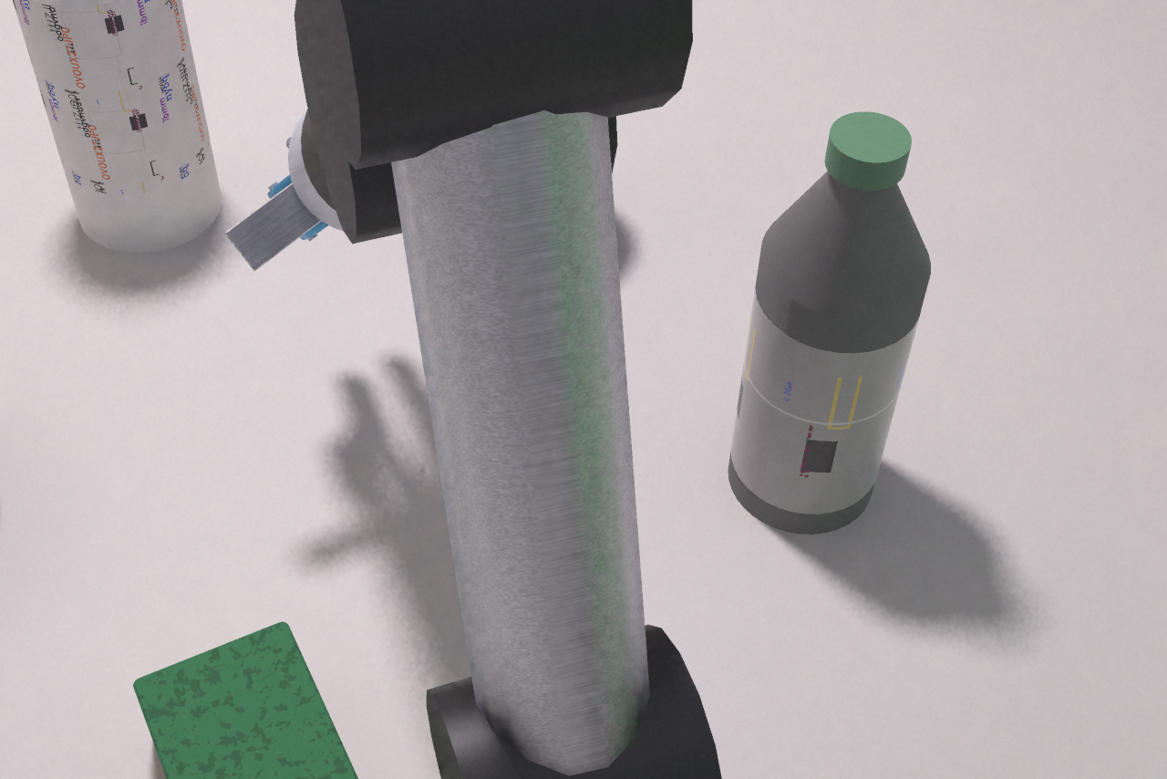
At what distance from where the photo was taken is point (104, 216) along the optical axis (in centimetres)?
76.8

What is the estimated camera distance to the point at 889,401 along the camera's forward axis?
2.032 ft

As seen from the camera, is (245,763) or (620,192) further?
(620,192)

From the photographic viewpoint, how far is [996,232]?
0.810 metres

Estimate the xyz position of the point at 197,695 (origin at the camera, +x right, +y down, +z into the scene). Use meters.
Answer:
(-0.146, 0.115, 0.562)

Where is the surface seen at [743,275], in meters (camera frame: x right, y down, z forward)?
(0.084, -0.060, 0.783)

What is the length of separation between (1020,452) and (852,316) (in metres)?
0.182

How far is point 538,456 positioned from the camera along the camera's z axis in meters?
0.364

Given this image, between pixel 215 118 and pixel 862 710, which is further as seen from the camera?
pixel 215 118

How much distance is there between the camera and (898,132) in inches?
21.57

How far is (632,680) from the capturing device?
1.365 ft

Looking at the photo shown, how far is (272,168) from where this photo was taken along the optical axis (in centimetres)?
83.3

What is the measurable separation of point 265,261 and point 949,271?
1.244 ft

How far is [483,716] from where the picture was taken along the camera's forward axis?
0.427 metres

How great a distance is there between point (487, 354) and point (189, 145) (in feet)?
1.504

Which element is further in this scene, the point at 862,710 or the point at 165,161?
the point at 165,161

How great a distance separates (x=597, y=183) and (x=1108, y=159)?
60.1cm
